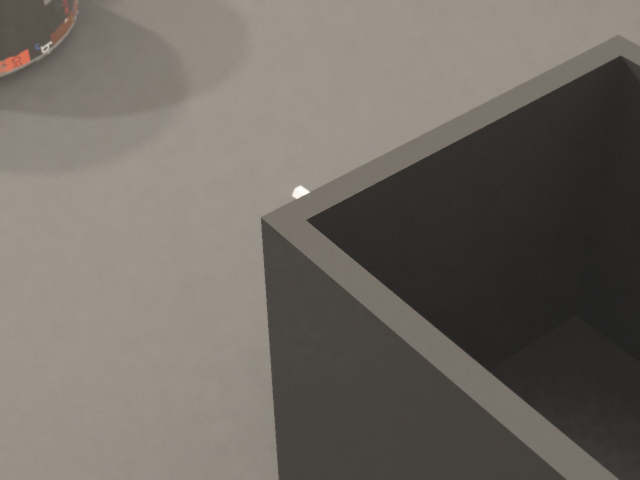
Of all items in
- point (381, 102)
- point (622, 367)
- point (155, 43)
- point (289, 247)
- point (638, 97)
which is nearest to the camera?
point (289, 247)

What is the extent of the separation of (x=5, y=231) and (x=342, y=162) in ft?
0.324

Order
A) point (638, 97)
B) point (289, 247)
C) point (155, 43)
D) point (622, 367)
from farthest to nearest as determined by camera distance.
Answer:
point (155, 43) > point (622, 367) > point (638, 97) > point (289, 247)

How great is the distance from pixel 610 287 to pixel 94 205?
14.7cm

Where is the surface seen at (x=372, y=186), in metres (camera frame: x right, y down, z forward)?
(0.010, -0.010, 0.220)

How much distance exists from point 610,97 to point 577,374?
7.0cm

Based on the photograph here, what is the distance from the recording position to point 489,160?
0.240 meters

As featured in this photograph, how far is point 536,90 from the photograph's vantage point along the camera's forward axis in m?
0.241

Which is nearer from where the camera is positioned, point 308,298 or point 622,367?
point 308,298

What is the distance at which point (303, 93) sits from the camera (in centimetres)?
38.2

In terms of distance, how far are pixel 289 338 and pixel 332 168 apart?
5.22 inches

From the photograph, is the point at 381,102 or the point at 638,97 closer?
the point at 638,97

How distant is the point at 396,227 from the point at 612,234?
7.0 centimetres

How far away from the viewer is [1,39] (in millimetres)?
378

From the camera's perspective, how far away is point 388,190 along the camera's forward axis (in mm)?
224

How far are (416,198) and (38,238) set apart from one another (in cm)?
14.0

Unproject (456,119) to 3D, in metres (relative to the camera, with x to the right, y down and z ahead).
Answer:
(0.027, -0.024, 0.235)

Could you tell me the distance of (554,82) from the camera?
0.243 metres

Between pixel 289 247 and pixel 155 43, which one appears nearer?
pixel 289 247

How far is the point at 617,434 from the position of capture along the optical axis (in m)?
0.273

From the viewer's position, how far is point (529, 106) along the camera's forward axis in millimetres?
239

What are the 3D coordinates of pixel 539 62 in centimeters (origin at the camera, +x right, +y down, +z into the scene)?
(7.2, -5.8, 39.2)

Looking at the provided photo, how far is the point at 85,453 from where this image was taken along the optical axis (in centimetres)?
27.6
